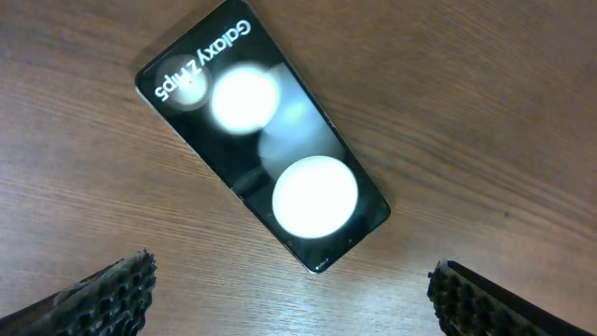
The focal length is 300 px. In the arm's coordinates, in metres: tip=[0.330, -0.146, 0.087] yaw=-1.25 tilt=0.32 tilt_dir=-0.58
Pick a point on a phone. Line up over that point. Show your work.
Phone: pixel (225, 89)
Going straight down, the gripper lands at: (258, 186)
Offset right in the picture ~ -0.016 m
Offset up in the picture ~ 0.056 m
Picture right, in the arm's axes = (cos(yaw), sin(yaw)) = (cos(-1.25), sin(-1.25)) = (0.315, -0.949)
Picture up, in the arm's axes = (-sin(yaw), cos(yaw)) = (0.949, 0.315)
Move = offset right * picture right + offset up * picture up = -0.016 * (0.315, -0.949) + 0.056 * (0.949, 0.315) = (0.048, 0.033) m
Target = tip + move = (0.330, -0.146) + (0.048, 0.033) = (0.378, -0.113) m
Distance to move = sqrt(0.048**2 + 0.033**2) = 0.058 m
Lined up before moving (within 0.02 m)? 0.058 >= 0.02, so no
